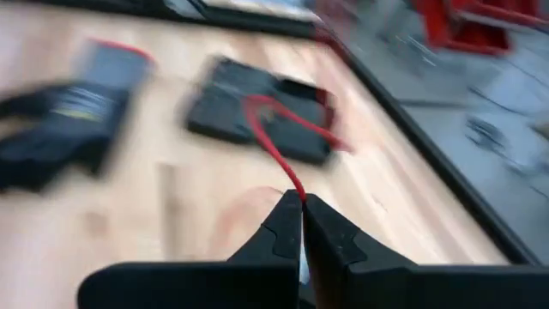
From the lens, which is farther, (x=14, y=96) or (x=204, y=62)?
(x=204, y=62)

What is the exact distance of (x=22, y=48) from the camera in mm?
341

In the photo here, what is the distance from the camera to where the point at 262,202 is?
281 mm

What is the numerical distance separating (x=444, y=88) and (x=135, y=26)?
9.660 ft

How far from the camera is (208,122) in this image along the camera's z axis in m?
0.318

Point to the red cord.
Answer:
(276, 154)

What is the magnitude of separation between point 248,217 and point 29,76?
29.7cm

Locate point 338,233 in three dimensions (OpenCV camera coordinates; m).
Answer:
(0.016, 0.020, 0.072)

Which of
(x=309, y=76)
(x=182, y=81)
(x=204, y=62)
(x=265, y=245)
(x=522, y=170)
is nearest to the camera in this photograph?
(x=265, y=245)

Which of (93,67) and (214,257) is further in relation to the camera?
(93,67)

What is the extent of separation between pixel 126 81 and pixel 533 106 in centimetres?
402.1

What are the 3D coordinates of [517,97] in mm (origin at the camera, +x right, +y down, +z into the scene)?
(2676, -651, 3055)

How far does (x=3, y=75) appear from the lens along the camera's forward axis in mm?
305

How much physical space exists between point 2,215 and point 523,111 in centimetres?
383.5

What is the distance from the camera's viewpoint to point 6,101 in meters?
0.266

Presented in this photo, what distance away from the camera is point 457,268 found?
36 mm

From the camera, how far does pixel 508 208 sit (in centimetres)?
166.0

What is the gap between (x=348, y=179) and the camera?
33.8 centimetres
